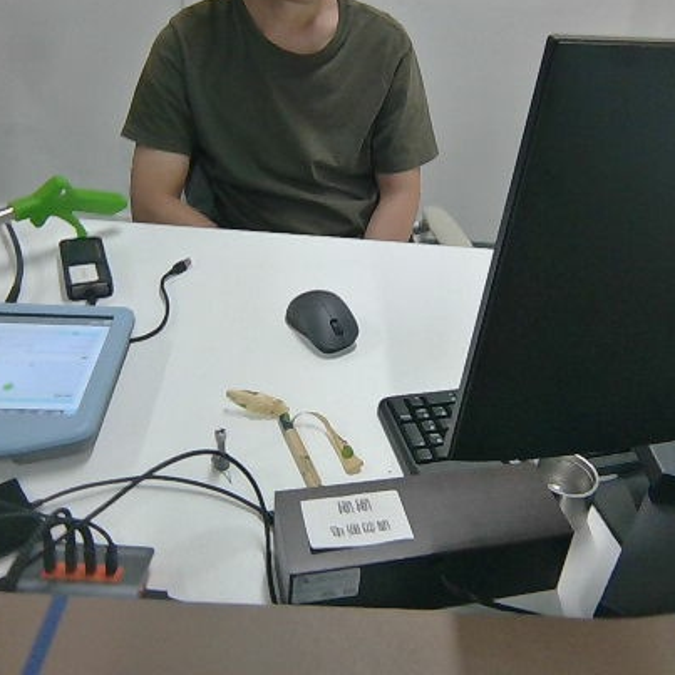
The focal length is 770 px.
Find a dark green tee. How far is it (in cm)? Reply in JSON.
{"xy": [288, 134], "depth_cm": 127.7}
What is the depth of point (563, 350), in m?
0.529
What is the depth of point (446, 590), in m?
0.601
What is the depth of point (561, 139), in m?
0.430
